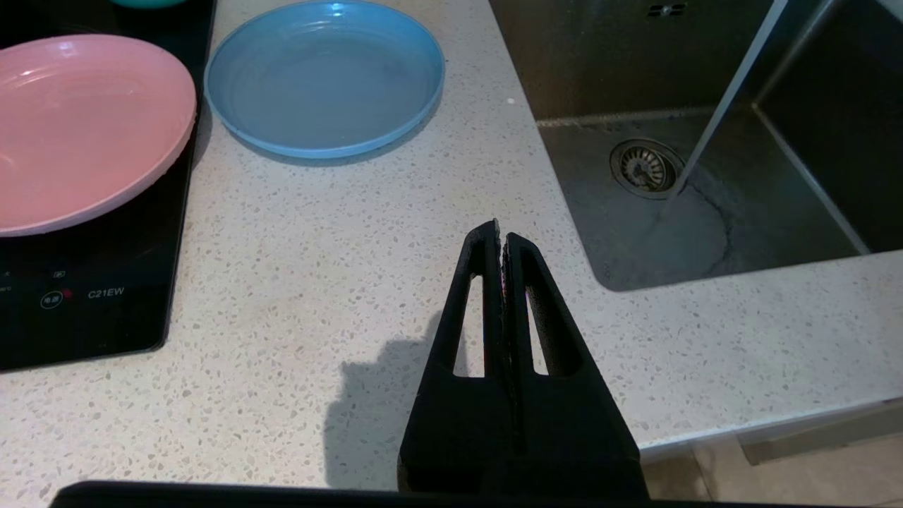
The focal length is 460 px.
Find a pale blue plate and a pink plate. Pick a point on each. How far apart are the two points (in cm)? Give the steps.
Pale blue plate: at (324, 75), depth: about 40.7 cm
Pink plate: at (99, 101), depth: about 35.7 cm
Offset across the image: about 17.0 cm
Depth offset = 40.7 - 35.7 = 5.0 cm
Distance = sqrt(offset across the image^2 + depth offset^2) = sqrt(17.0^2 + 5.0^2) = 17.7 cm
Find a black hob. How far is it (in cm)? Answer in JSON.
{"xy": [86, 274], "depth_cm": 29.0}
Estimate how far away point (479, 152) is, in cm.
37.3
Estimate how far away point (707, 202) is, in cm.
65.2
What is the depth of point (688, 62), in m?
0.652
